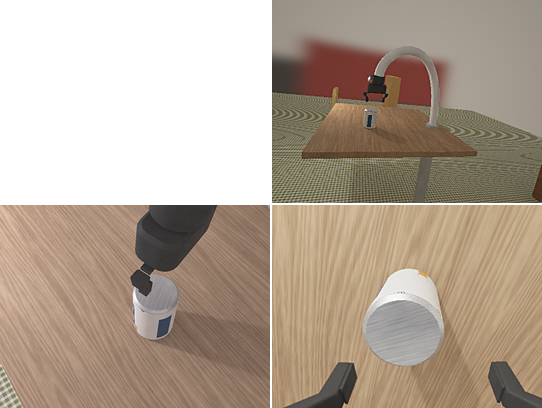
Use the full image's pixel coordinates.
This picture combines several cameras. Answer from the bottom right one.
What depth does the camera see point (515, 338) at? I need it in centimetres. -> Around 29.6 cm.
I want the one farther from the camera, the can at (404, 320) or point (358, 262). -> Point (358, 262).
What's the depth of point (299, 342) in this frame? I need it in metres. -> Around 0.325 m.
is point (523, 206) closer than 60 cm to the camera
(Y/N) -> Y.
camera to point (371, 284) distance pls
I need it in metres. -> Around 0.286 m.
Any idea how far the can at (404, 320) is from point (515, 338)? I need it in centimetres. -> Around 20.6 cm.
